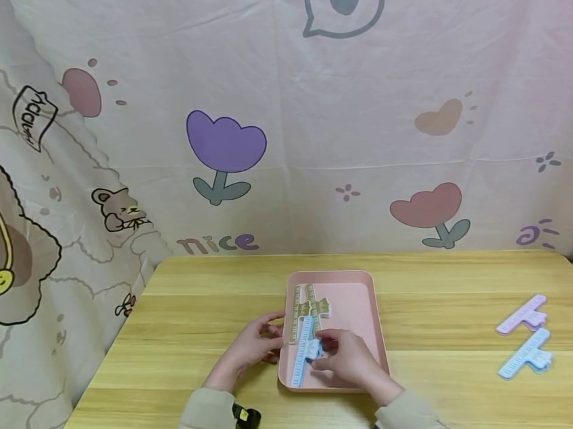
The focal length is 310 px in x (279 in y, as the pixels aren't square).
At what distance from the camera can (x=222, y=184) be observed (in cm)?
64.6

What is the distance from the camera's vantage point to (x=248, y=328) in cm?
55.8

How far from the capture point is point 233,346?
1.698ft

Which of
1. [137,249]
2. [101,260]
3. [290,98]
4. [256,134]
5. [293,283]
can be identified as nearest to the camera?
[290,98]

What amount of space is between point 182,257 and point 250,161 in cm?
38.8

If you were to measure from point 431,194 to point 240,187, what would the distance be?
396 mm

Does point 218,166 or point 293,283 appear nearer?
point 218,166

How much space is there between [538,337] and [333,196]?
18.97 inches

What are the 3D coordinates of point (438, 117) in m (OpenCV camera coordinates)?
(0.256, -0.182, 0.517)

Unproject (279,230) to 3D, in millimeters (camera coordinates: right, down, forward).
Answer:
(-17, 43, 745)

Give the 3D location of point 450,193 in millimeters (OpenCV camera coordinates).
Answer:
(342, -48, 639)

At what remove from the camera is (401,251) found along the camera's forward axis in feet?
2.55

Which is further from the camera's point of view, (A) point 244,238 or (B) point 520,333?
(A) point 244,238

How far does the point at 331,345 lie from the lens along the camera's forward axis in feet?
1.92

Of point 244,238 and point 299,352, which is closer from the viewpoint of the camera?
point 299,352

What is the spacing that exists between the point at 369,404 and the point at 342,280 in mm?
263

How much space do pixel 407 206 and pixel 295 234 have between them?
0.27 meters

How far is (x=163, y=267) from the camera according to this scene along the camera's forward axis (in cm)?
80.7

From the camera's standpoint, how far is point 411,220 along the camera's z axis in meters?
0.69

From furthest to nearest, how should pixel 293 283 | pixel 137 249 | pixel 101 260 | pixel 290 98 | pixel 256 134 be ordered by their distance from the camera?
pixel 137 249 > pixel 293 283 > pixel 101 260 > pixel 256 134 > pixel 290 98

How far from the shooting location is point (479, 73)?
47.1cm

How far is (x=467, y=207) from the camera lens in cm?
66.8

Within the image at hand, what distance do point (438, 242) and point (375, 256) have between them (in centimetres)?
15.4
